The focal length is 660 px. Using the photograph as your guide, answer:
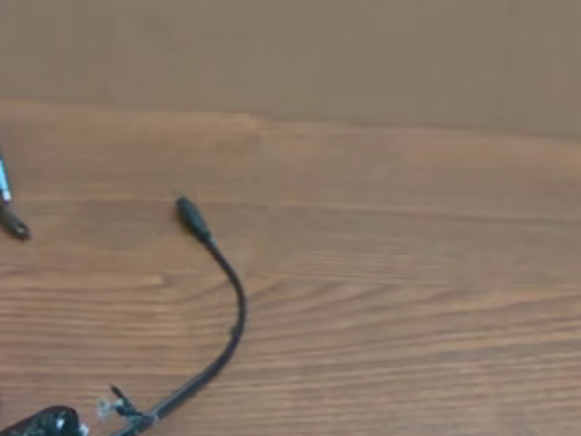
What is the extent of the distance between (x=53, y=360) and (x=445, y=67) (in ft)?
1.34

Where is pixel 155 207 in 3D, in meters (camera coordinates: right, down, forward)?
(-0.090, -0.007, 0.478)

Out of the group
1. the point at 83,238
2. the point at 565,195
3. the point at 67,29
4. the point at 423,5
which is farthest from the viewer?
the point at 67,29

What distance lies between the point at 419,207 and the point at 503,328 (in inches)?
5.54

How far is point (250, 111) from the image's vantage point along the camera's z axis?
62.8 centimetres

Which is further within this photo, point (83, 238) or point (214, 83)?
point (214, 83)

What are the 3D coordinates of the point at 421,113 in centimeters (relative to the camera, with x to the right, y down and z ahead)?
(12.5, -10.0, 61.3)

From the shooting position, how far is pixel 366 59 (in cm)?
59.2

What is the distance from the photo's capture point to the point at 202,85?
619 millimetres

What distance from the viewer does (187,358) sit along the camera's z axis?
13.74 inches

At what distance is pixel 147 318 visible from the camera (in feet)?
1.24

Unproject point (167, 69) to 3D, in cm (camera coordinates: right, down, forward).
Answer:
(-10.6, -13.4, 61.5)

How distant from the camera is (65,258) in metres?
0.42

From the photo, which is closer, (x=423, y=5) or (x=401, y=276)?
(x=401, y=276)

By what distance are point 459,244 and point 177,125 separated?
0.28 m

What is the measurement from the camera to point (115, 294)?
0.40m

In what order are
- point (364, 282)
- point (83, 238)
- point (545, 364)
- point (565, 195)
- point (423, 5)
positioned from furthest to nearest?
1. point (423, 5)
2. point (565, 195)
3. point (83, 238)
4. point (364, 282)
5. point (545, 364)

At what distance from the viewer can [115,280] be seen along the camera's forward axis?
16.02 inches

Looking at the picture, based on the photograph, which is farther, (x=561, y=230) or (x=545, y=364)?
(x=561, y=230)

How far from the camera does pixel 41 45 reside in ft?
2.02

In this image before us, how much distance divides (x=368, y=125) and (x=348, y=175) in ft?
0.34

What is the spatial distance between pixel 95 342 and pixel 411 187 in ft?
0.86

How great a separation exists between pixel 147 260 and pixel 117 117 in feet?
0.74
